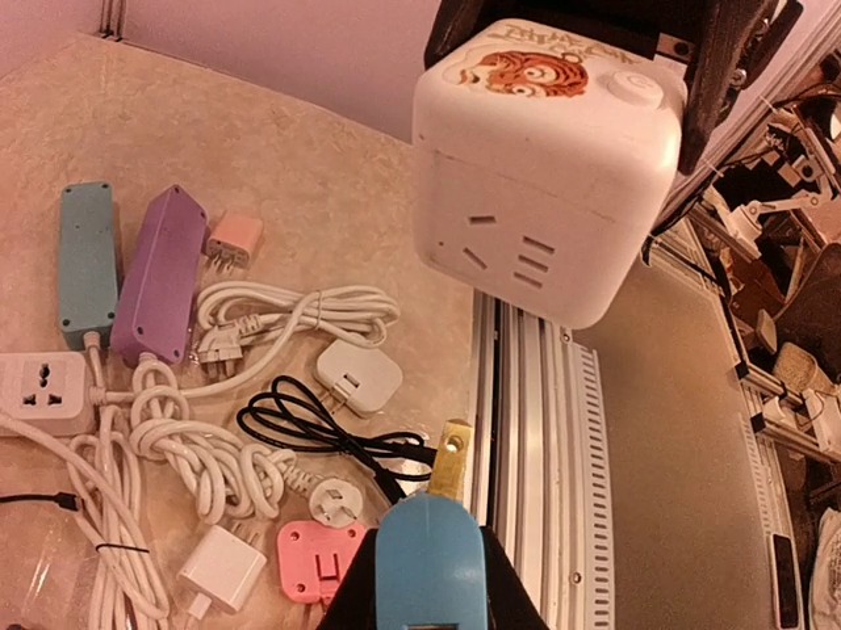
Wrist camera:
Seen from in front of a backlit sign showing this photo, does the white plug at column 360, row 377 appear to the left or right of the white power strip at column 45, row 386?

Right

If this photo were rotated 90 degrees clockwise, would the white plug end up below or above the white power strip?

Below

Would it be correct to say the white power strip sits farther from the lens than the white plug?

No

